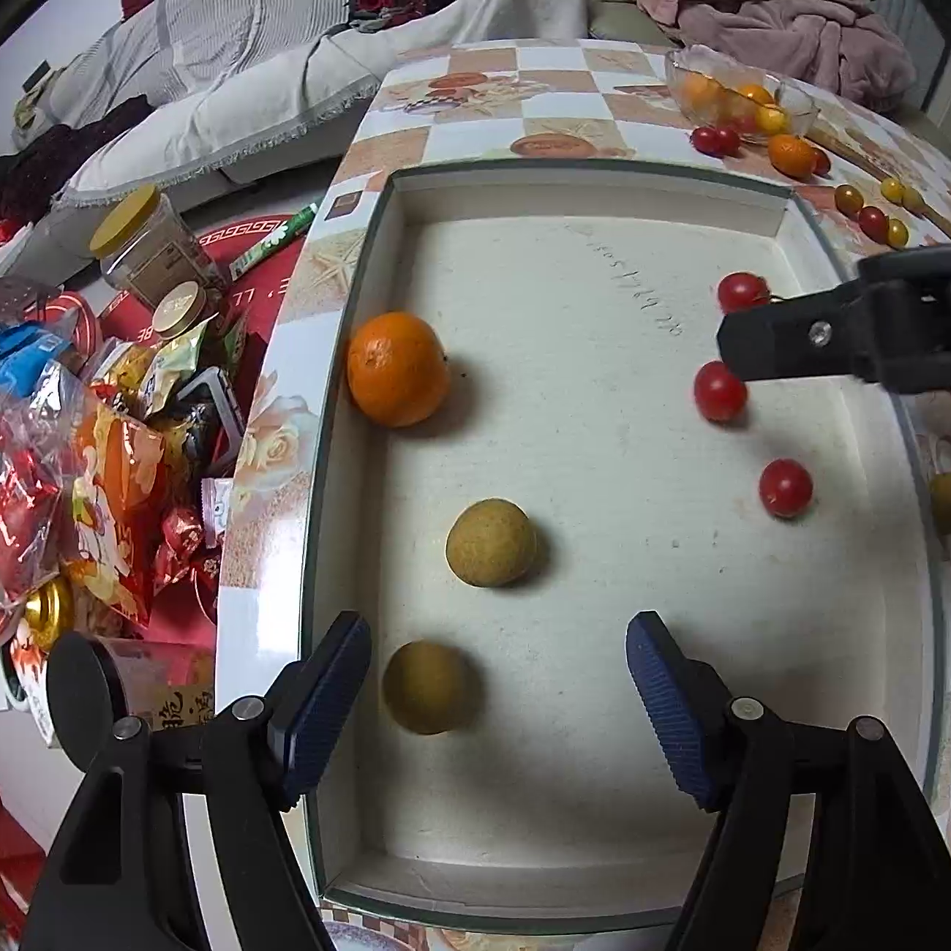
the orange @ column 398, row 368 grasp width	0.033 m
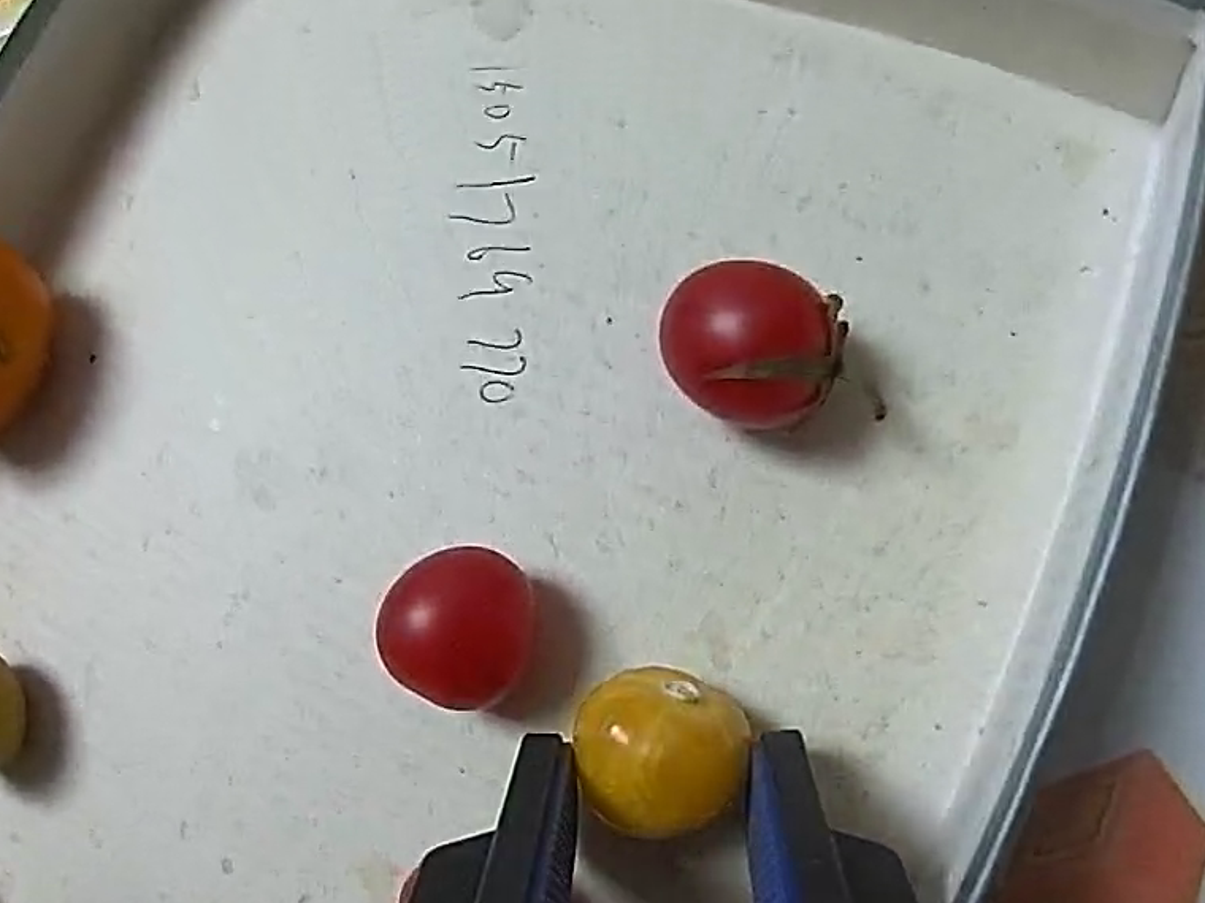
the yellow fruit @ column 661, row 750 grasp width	0.021 m
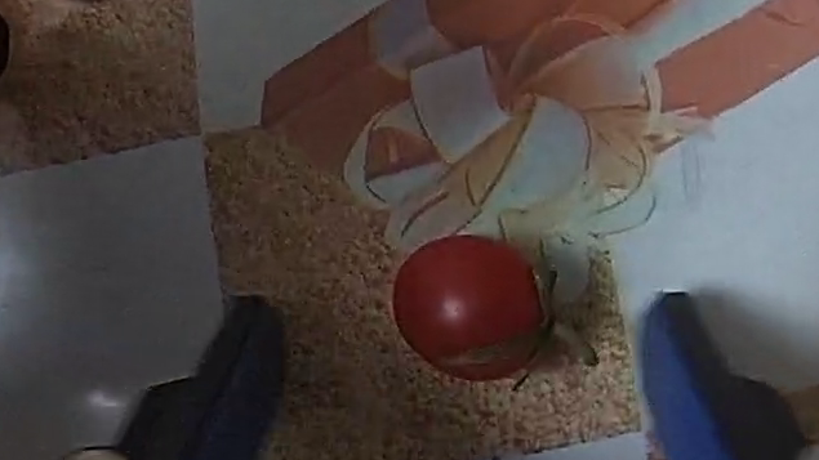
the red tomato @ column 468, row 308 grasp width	0.023 m
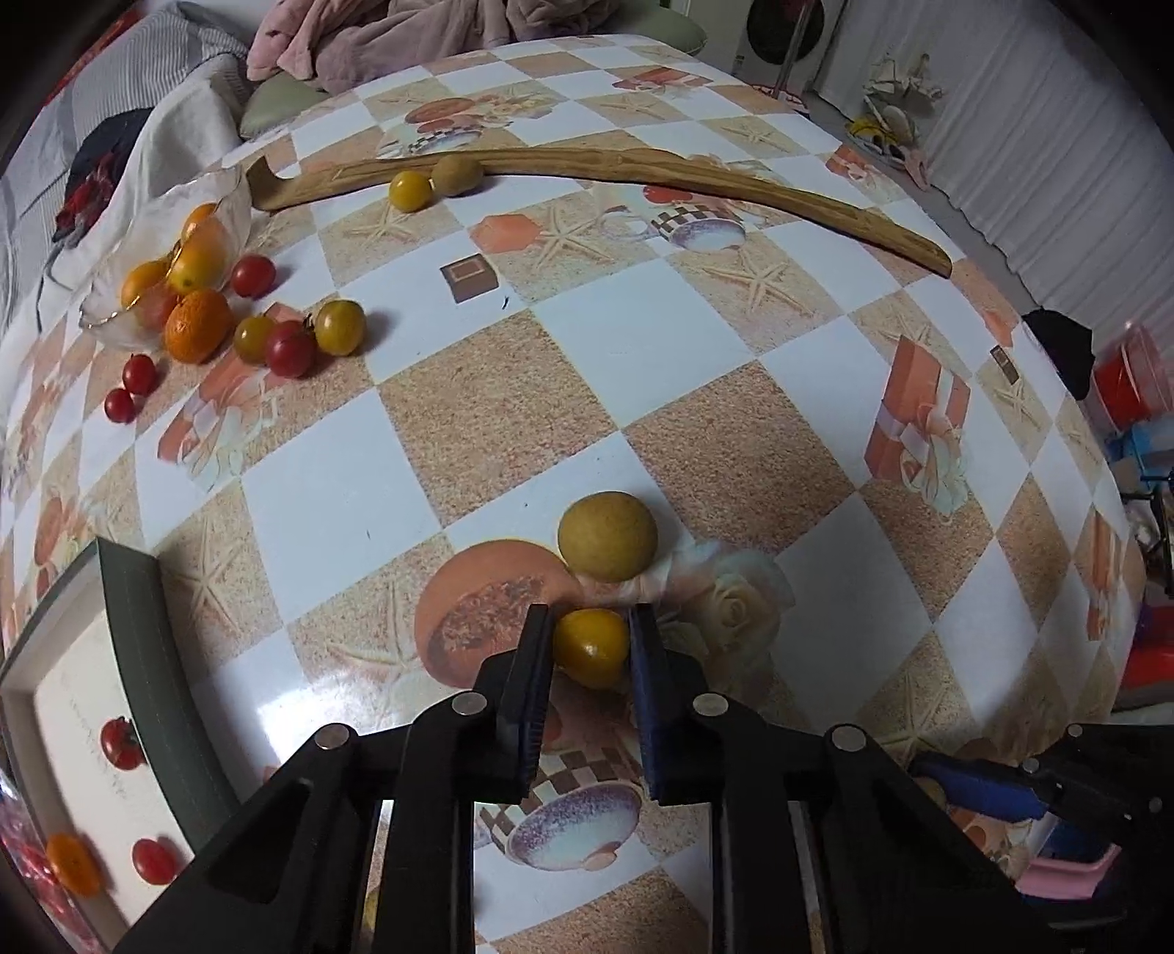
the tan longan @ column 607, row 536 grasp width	0.028 m
